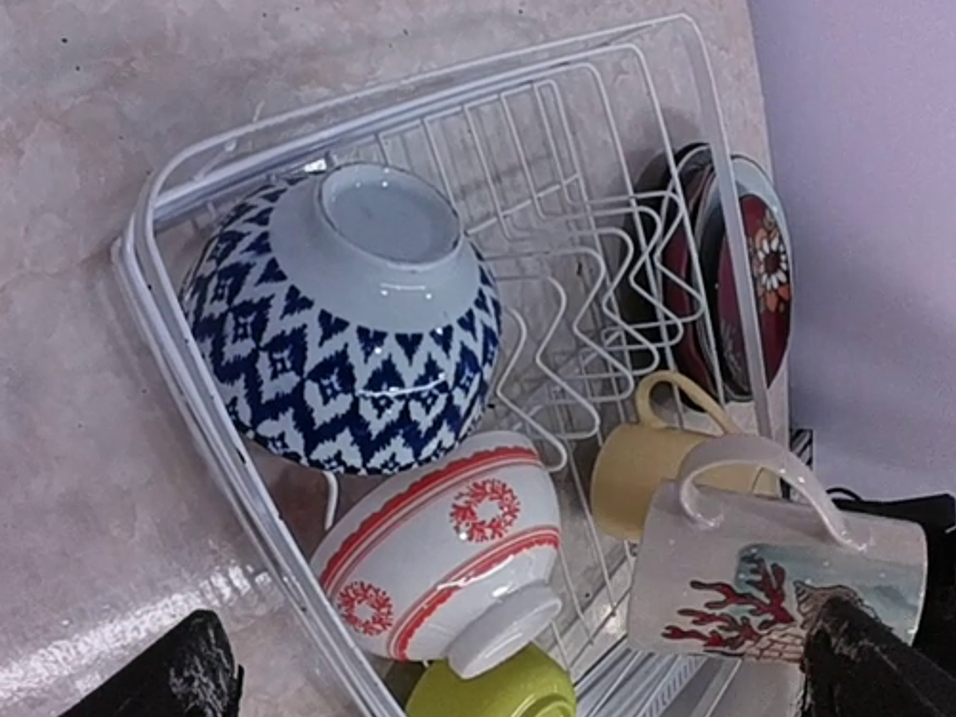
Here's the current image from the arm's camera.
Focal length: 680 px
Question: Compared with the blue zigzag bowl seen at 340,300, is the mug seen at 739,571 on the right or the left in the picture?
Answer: right

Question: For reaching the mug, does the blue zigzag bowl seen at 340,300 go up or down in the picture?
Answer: down

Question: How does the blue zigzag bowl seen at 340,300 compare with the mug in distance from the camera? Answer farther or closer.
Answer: closer

